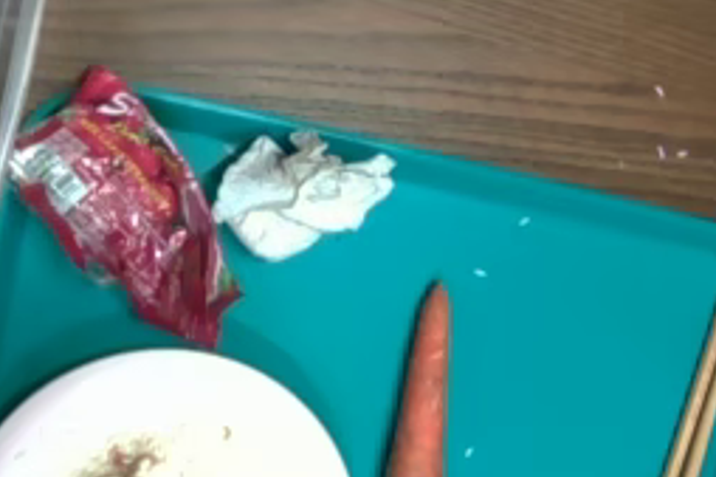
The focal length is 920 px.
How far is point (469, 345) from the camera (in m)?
0.467
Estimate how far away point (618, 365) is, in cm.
48.5
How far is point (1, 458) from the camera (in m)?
0.410
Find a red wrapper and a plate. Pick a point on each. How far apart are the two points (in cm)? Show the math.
Red wrapper: at (102, 179), depth ≈ 40.7 cm
Plate: at (179, 405), depth ≈ 42.8 cm
Difference in the image plane ≈ 10.9 cm
Depth difference = 42.8 − 40.7 = 2.1 cm
Straight-line distance = √(difference in the image plane² + depth difference²) = √(10.9² + 2.1²) = 11.1 cm
